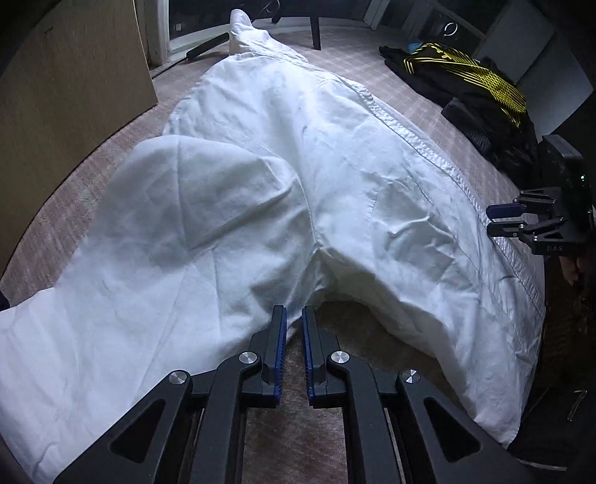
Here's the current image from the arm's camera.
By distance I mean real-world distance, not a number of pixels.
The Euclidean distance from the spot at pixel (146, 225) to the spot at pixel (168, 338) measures 0.070 m.
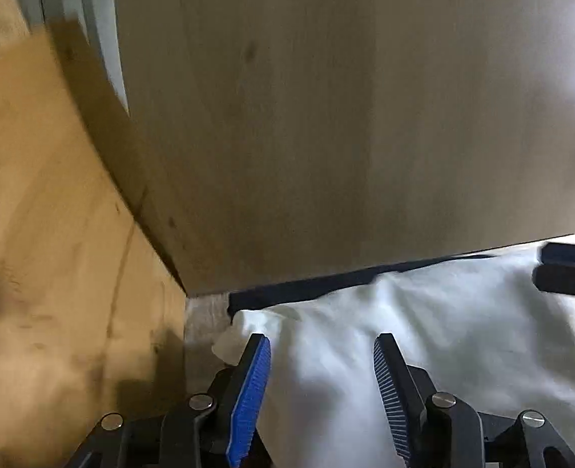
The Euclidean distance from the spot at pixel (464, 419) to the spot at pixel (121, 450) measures 0.091 m.
